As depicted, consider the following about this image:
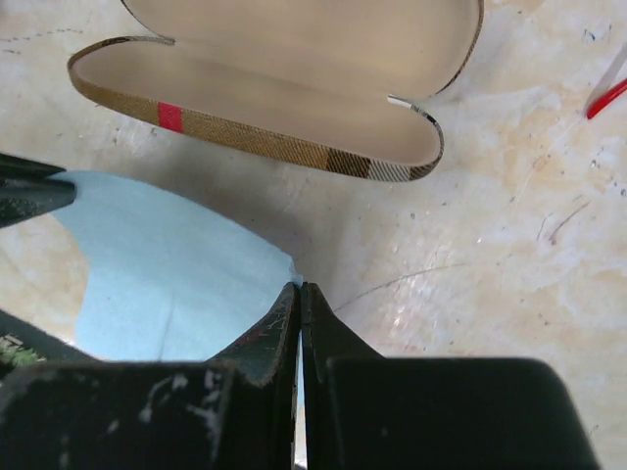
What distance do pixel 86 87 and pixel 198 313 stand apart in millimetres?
116

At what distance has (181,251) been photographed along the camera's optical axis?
0.181 meters

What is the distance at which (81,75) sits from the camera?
0.149 meters

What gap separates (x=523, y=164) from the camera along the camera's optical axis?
19.1 centimetres

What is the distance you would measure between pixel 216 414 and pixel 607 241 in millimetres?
227

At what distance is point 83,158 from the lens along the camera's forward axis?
0.672 feet

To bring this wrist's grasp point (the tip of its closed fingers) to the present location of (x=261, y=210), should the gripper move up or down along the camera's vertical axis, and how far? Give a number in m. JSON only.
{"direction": "up", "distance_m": 0.035}

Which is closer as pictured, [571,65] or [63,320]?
[571,65]

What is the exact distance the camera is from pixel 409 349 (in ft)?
0.680

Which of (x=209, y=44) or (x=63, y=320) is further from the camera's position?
(x=63, y=320)

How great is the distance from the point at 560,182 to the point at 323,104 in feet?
0.413

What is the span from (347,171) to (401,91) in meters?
0.071

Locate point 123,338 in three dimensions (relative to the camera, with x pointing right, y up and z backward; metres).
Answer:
(-0.106, -0.056, -0.214)

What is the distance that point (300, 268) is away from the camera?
0.674 feet

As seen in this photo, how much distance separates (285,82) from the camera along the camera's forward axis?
193 mm

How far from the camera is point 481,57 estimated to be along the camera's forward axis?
0.186 m

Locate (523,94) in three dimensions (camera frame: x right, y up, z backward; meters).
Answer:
(0.103, 0.071, -0.187)

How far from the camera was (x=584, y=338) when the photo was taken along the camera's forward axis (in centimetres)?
20.1

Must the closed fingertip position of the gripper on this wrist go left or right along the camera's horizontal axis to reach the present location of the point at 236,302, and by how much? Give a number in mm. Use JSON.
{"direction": "left", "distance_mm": 34}

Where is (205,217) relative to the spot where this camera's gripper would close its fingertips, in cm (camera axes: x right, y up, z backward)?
(-4.3, 2.9, -1.5)

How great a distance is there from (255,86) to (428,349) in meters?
0.165

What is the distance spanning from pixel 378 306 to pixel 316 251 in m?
0.045

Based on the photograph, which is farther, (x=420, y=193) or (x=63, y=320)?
(x=63, y=320)

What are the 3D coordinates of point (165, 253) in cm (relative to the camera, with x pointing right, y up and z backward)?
(-7.2, -0.7, -18.7)

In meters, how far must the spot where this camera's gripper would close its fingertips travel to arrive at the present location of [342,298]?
0.061
